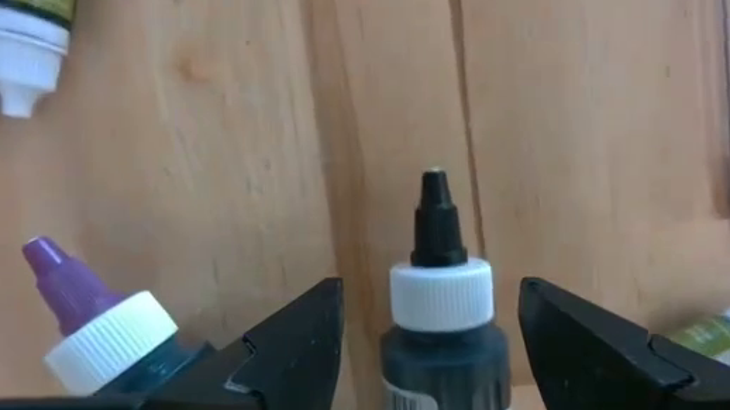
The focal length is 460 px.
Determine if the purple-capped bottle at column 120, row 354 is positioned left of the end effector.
yes
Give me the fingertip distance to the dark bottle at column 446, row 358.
0.014 m
